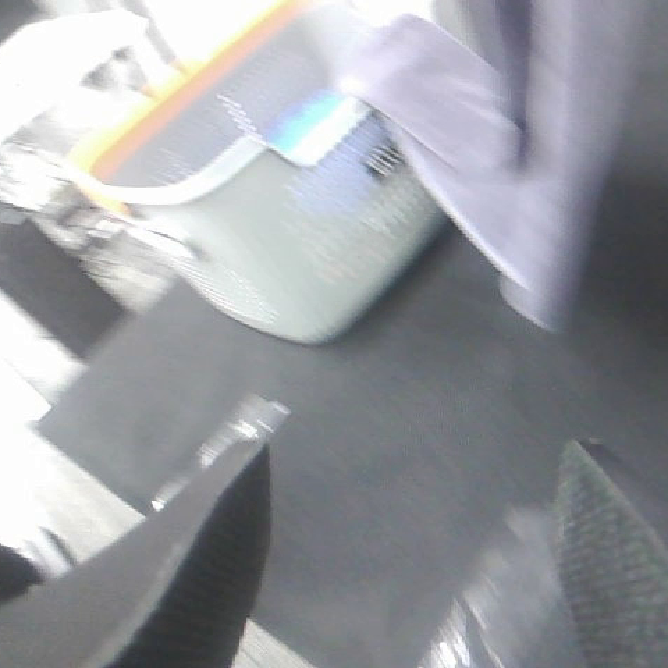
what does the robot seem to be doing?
maybe handling the cloth near the bin, but it's too blurry to be sure
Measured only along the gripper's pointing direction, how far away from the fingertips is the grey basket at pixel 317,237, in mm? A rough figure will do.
425 mm
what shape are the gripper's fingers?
they taper to a point, like wedges.
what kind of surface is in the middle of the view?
it's a flat, dark grey surface.
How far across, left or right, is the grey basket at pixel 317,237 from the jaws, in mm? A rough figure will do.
left by 65 mm
